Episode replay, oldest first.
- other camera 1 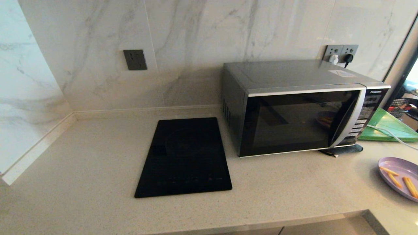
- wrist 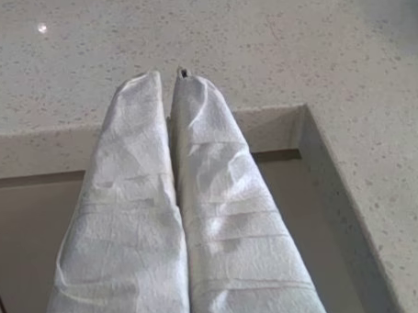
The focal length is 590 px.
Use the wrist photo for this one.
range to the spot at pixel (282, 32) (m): 0.405
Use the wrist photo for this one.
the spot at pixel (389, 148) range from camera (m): 0.343
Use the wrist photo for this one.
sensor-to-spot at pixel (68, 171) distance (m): 0.363
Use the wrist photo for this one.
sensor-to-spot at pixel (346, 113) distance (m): 0.358
